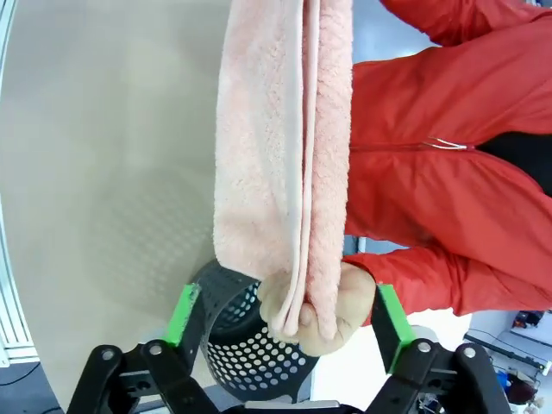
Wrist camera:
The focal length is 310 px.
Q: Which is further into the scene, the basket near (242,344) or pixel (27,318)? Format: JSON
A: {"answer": "basket near (242,344)"}
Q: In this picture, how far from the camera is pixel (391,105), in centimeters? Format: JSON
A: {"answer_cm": 48.3}
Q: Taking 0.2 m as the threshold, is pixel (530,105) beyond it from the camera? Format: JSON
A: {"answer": true}
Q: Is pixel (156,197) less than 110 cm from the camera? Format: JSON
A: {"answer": true}
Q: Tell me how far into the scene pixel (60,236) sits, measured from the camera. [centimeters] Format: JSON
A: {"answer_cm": 45.1}
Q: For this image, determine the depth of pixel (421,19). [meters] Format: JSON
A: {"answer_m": 0.423}
